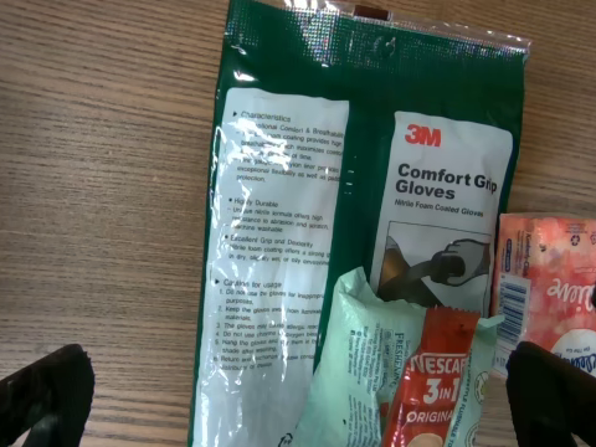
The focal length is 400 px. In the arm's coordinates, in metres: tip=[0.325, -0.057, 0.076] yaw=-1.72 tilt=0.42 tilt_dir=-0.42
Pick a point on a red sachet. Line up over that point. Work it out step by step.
Red sachet: at (427, 392)
Going straight down, the gripper lands at: (278, 297)
Offset right in the picture ≈ 0.047 m
Offset up in the picture ≈ -0.022 m
Picture right, in the arm's axes = (cos(yaw), sin(yaw)) = (cos(-1.72), sin(-1.72)) = (-0.149, -0.989)
Picture up, in the arm's axes = (-sin(yaw), cos(yaw)) = (0.989, -0.149)
Move = offset right × picture right + offset up × picture up = 0.047 × (-0.149, -0.989) + (-0.022) × (0.989, -0.149) = (-0.029, -0.043) m
Target = tip + move = (0.325, -0.057) + (-0.029, -0.043) = (0.296, -0.100) m
Distance to move = √((-0.029)² + (-0.043)²) = 0.052 m
Lined up before moving (within 0.02 m)? 0.052 ≥ 0.02, so no
